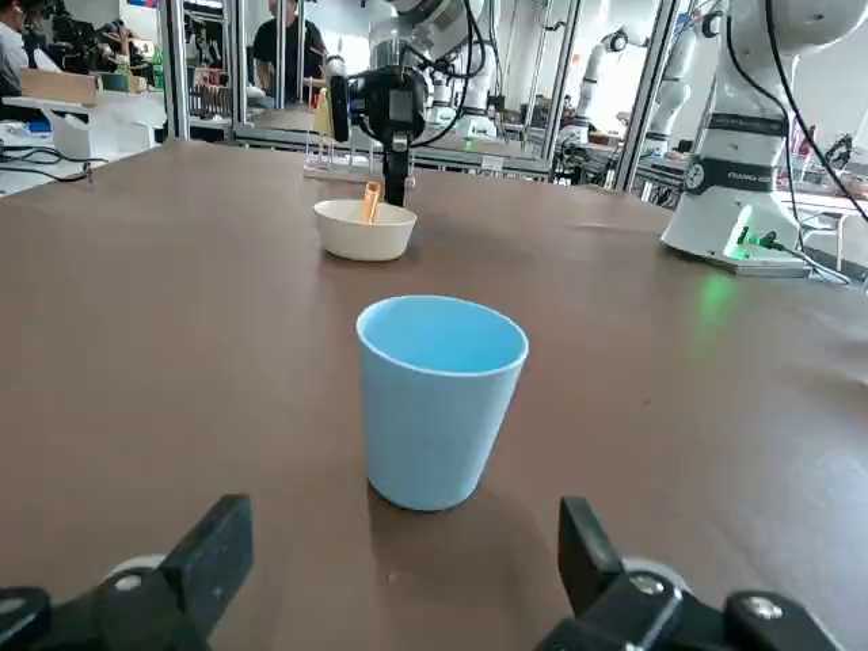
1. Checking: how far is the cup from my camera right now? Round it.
Roughly 21 centimetres from the viewpoint.
